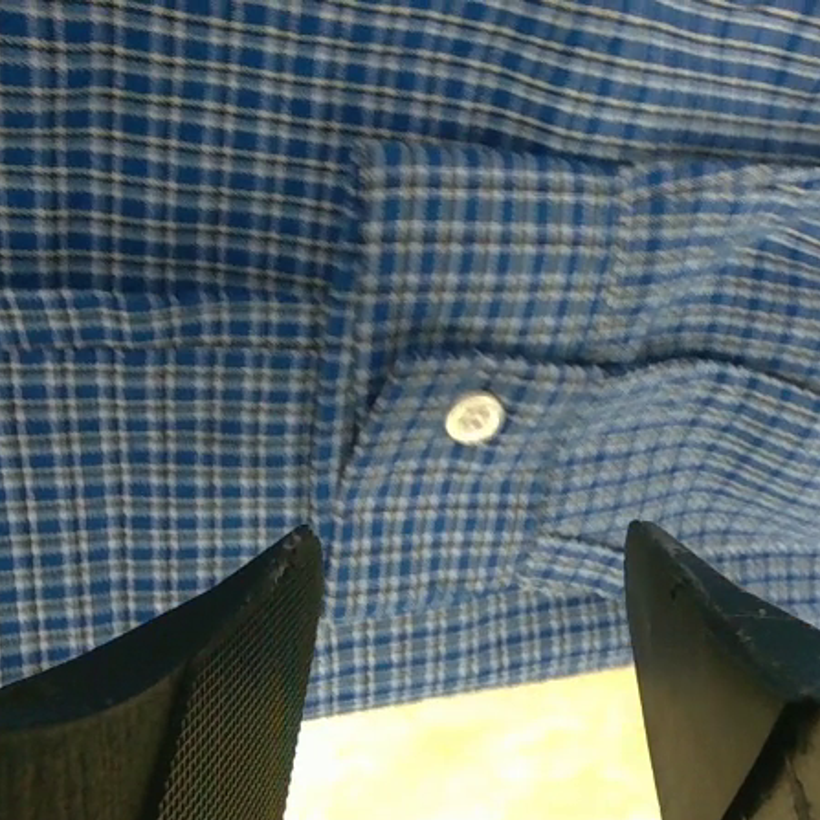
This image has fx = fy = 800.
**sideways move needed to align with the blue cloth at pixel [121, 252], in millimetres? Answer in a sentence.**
Relative to the jaws, the side-to-side position of the blue cloth at pixel [121, 252] is 62 millimetres left.

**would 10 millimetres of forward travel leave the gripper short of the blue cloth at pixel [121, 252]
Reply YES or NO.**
YES

